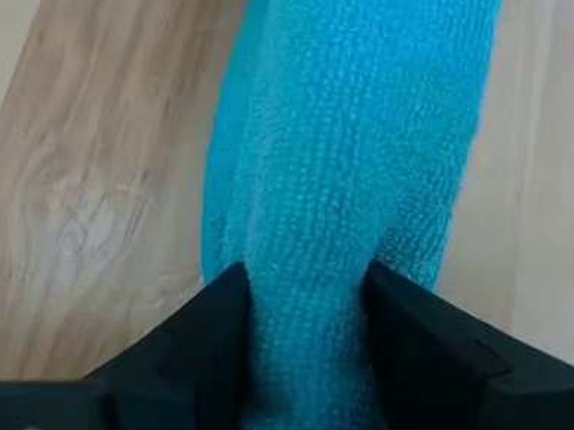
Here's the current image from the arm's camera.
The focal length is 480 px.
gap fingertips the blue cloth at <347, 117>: 0.039 metres
